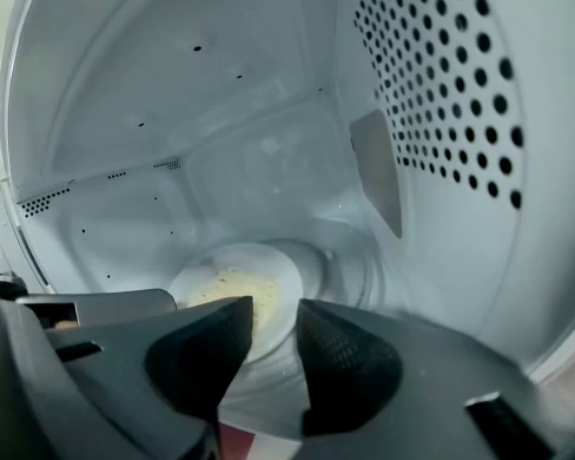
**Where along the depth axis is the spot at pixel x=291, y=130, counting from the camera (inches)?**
8.8 inches

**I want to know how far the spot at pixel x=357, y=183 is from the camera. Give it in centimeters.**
23.8 centimeters

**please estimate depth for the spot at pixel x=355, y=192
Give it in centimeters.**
24.2 centimeters

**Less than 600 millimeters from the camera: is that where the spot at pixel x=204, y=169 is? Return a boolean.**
true

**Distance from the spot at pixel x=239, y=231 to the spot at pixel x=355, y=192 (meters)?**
0.203 meters

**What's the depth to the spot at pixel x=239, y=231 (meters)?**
0.313 meters

